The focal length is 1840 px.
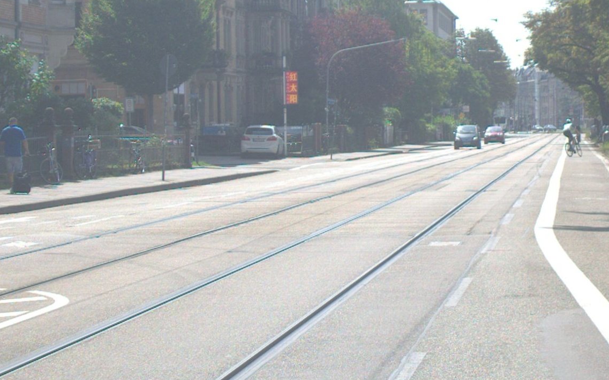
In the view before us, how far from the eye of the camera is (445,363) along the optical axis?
11.6 m

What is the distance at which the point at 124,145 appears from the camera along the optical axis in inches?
2072

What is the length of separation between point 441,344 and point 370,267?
658 cm

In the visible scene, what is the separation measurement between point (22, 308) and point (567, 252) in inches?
300

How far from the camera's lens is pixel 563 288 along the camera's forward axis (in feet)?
53.9

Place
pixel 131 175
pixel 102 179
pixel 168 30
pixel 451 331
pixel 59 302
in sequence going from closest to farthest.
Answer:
1. pixel 451 331
2. pixel 59 302
3. pixel 102 179
4. pixel 131 175
5. pixel 168 30

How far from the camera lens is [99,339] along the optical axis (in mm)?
13257

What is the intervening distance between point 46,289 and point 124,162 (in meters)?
35.3

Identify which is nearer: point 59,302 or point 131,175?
point 59,302

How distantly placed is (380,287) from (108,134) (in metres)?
34.8

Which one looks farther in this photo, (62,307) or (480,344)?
(62,307)

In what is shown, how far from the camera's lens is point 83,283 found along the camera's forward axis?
1785 centimetres

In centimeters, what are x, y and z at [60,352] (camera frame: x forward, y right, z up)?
(1244, -165, -109)

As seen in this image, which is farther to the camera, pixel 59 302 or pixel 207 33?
pixel 207 33

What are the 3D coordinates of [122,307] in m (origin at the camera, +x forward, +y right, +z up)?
(15.37, -1.52, -0.98)

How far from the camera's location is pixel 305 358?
1179cm

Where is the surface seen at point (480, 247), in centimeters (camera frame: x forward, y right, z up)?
(2216, 212, -69)

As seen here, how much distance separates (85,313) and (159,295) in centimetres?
168

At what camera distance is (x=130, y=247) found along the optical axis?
23.0 m

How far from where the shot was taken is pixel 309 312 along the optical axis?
48.7 feet

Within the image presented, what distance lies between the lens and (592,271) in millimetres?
18281

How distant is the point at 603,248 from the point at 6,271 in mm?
7020

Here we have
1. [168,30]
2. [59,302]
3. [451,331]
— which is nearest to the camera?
[451,331]
